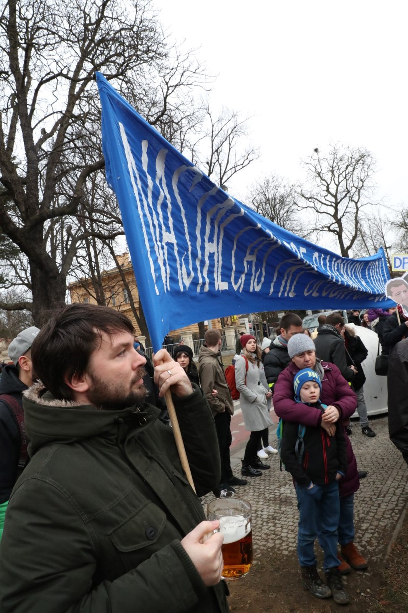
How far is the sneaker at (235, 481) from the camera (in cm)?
529.7
